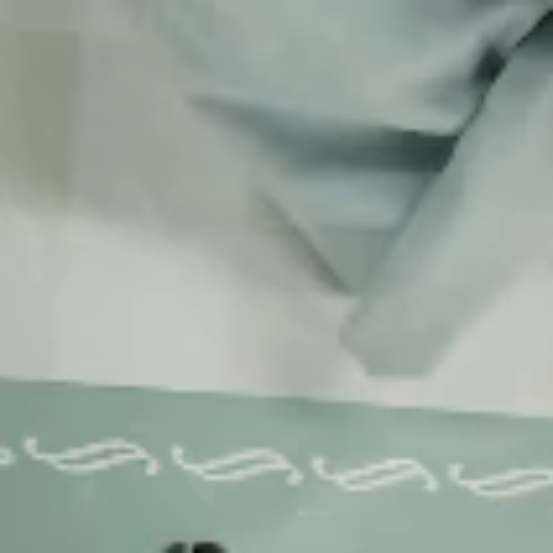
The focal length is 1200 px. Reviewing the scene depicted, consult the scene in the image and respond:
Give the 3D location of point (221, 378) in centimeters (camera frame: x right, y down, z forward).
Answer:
(-1.4, 2.6, 29.9)

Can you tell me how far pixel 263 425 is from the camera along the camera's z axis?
0.30 meters

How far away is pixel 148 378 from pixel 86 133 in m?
0.06

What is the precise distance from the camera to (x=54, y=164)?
0.899 ft

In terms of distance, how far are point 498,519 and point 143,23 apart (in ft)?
0.53

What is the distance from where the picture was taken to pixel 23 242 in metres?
0.28

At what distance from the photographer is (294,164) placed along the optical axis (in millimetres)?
273

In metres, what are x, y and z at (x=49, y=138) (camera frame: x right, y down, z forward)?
(-0.052, -0.032, 0.272)

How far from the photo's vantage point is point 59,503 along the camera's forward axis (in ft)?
0.99

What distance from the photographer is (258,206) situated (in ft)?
0.94

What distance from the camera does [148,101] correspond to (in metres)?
0.27

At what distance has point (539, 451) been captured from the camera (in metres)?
0.32

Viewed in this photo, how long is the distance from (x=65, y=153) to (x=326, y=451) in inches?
4.05

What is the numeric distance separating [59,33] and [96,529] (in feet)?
0.42

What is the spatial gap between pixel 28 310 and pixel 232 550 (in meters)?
0.09

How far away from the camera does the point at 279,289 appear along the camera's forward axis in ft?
0.96

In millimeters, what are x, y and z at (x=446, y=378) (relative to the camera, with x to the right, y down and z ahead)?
(43, 26, 310)

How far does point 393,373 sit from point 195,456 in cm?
5.5
